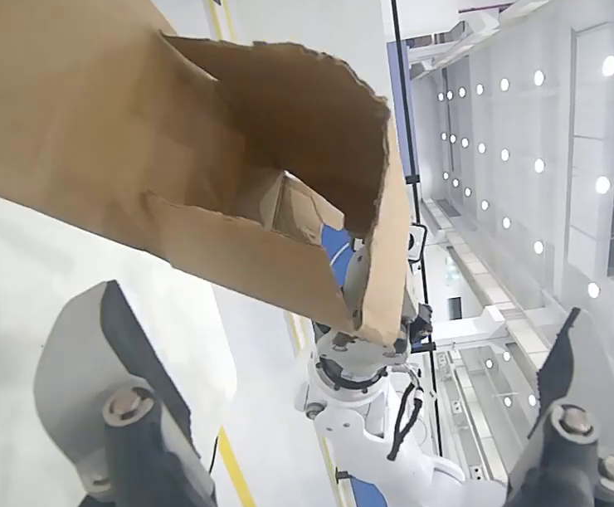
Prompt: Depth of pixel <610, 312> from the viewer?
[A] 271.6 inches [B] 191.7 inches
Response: B

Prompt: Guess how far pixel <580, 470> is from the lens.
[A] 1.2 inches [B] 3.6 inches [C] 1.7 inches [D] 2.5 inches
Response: D

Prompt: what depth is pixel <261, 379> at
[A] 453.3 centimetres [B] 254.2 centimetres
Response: B

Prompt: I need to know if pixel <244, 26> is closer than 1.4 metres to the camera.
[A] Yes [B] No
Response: B

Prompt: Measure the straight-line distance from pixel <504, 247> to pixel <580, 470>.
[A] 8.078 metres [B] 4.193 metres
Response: A

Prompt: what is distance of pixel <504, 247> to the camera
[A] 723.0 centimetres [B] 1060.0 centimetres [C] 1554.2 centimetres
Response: A

